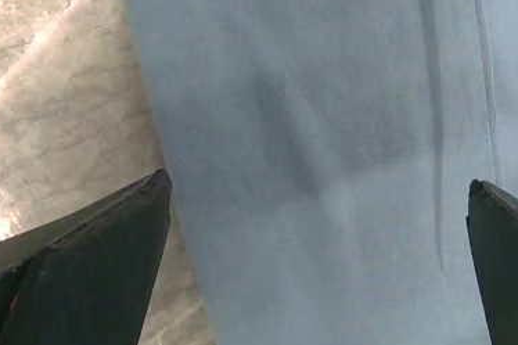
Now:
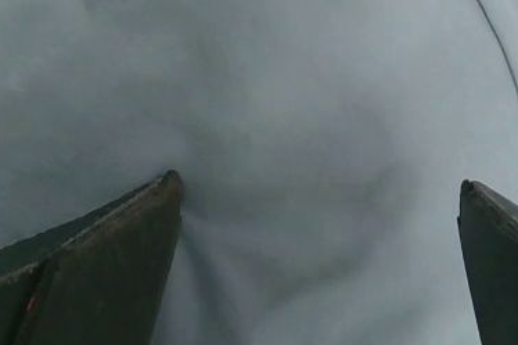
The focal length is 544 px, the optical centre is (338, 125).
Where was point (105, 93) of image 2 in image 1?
out of view
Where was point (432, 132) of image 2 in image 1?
out of view
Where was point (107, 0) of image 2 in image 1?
out of view
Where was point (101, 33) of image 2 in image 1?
out of view
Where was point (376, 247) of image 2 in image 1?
out of view
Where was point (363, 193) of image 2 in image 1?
out of view
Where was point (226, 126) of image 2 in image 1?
out of view
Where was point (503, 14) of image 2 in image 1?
out of view
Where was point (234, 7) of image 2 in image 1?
out of view
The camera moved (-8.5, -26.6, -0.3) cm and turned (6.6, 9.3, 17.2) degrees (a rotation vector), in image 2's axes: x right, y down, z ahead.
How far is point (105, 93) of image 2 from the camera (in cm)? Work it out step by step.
Same point in image 1: out of view, so can't triangulate
Estimated depth ≈ 14.8 cm
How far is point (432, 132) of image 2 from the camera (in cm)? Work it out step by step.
Same point in image 1: out of view, so can't triangulate
Estimated depth ≈ 21.3 cm
